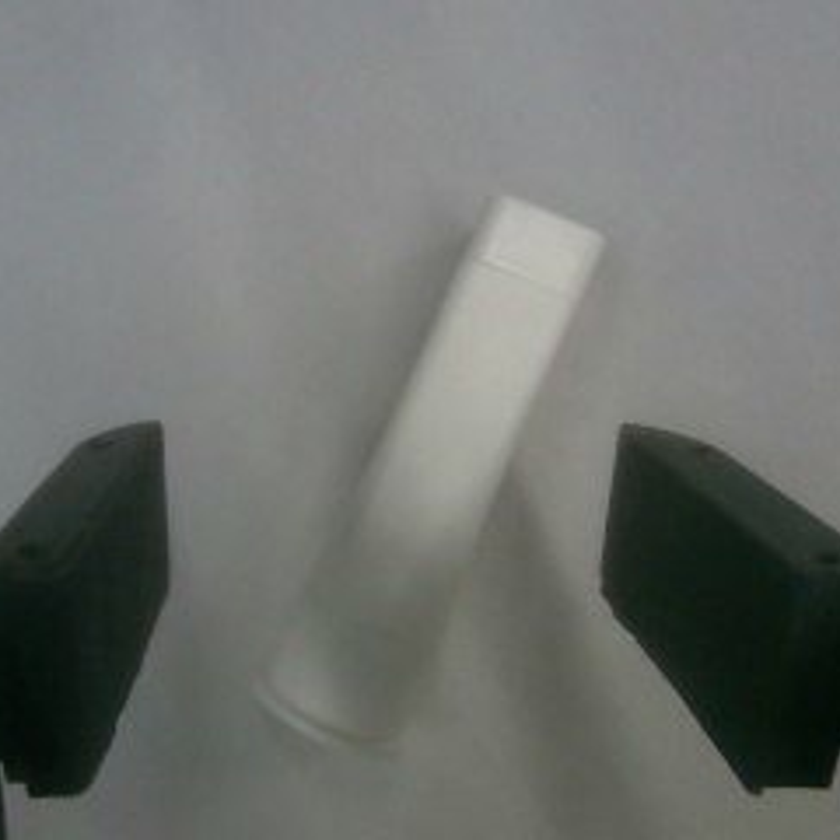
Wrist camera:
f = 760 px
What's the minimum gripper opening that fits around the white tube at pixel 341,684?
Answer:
1.9cm
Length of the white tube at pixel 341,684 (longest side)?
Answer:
9.1cm
